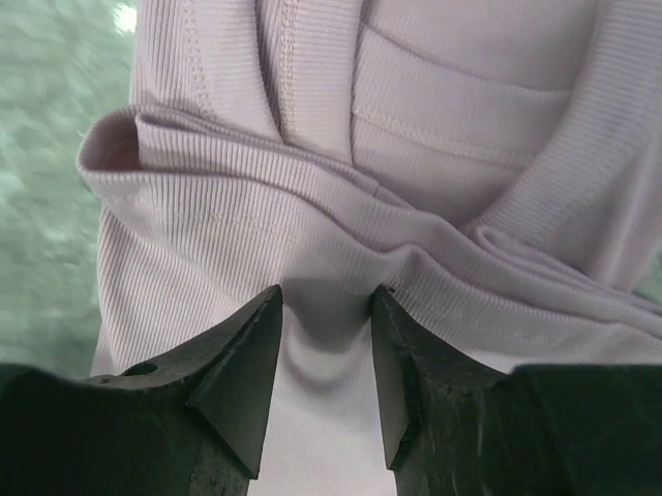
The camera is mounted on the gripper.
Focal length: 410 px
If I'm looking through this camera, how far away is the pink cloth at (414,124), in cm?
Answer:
13.8
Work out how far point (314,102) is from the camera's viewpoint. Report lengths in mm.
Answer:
135
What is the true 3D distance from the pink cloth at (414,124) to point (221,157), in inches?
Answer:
2.6
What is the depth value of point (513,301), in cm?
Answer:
15.0
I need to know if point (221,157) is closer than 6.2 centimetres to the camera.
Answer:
No
